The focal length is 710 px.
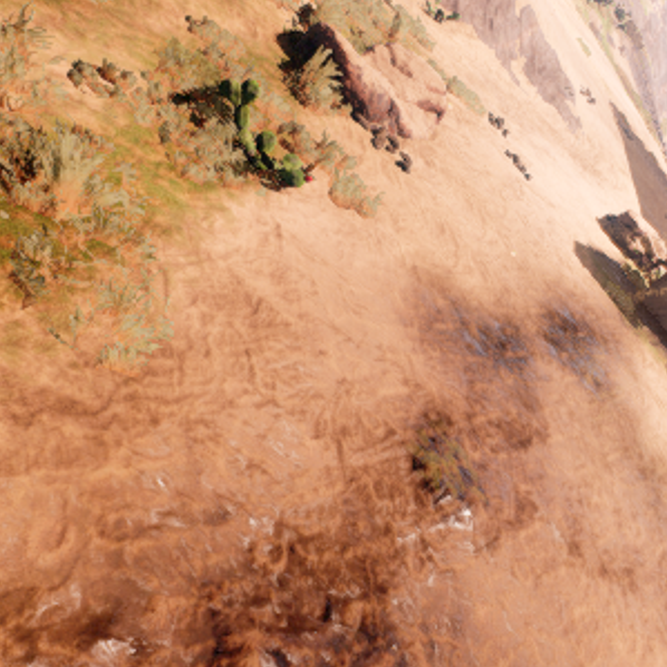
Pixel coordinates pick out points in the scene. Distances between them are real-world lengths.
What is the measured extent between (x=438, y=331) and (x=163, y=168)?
252 centimetres

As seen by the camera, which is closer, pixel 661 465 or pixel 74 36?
pixel 74 36

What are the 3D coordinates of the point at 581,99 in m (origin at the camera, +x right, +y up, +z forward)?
(6.25, 5.80, 17.72)

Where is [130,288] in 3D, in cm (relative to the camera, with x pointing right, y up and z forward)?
(-106, 22, 398)

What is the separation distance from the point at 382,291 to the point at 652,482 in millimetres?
3545

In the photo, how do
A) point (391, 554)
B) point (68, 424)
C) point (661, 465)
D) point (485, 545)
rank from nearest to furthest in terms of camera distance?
point (68, 424) → point (391, 554) → point (485, 545) → point (661, 465)

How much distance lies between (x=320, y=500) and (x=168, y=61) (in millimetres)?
3834

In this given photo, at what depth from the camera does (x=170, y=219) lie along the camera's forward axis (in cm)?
467

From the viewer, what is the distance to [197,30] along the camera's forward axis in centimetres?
681

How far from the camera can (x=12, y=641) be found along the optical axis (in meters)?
2.47

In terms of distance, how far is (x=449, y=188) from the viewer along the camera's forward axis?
8737 millimetres

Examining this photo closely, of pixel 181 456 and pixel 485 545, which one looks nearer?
pixel 181 456

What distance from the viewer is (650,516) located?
20.7 feet

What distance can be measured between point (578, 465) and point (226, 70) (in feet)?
15.4

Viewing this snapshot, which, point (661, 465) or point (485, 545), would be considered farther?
point (661, 465)

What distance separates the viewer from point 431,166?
29.2 ft

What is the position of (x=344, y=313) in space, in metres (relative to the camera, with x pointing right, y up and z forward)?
(0.10, 0.13, 5.26)

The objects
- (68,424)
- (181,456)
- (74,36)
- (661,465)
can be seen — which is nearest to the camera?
(68,424)

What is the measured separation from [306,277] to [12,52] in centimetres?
221

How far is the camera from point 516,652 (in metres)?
3.94

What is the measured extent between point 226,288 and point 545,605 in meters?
2.88

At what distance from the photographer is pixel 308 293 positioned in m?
5.14

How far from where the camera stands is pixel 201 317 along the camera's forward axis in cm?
425
